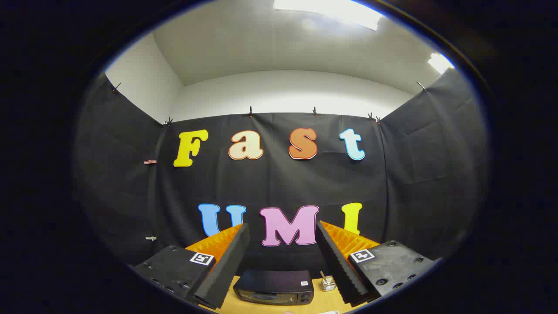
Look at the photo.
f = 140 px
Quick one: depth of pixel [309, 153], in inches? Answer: 37.5 in
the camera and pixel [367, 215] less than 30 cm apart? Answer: No
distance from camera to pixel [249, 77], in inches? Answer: 73.6 in
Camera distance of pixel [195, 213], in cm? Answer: 74.0 cm
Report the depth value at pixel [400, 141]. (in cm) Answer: 86.3 cm
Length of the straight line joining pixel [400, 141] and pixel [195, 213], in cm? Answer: 164.5 cm
